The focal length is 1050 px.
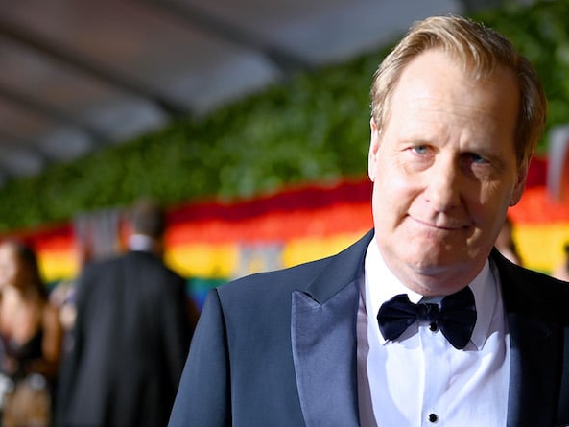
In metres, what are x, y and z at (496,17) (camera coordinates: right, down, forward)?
(1.03, -0.95, 5.09)

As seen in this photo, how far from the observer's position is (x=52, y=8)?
26.7 ft

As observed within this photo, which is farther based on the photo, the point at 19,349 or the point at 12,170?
the point at 12,170

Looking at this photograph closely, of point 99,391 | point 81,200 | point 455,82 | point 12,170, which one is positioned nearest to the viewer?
point 455,82

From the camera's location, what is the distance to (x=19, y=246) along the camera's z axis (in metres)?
5.40

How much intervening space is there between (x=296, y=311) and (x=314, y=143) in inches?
211

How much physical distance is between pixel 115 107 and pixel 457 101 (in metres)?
9.54

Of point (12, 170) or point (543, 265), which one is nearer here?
point (543, 265)

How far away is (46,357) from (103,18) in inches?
135

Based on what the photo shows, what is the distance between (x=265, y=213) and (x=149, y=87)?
7.13 ft

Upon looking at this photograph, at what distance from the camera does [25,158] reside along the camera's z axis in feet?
48.1

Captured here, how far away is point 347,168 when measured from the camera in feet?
21.3

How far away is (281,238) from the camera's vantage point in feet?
24.4

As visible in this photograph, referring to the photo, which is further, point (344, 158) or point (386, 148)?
point (344, 158)

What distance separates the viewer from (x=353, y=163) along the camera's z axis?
6400 mm

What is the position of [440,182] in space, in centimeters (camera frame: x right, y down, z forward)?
(20, -4, 135)

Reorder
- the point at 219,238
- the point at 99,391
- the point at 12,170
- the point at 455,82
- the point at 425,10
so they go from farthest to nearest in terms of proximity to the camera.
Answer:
the point at 12,170, the point at 219,238, the point at 425,10, the point at 99,391, the point at 455,82

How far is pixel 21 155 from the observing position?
14.5m

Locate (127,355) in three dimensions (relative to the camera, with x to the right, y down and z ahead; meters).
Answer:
(-0.69, 0.63, 4.66)

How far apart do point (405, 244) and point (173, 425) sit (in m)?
0.45

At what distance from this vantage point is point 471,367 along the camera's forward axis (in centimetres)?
148

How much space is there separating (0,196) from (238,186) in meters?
9.03

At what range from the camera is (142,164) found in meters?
10.3
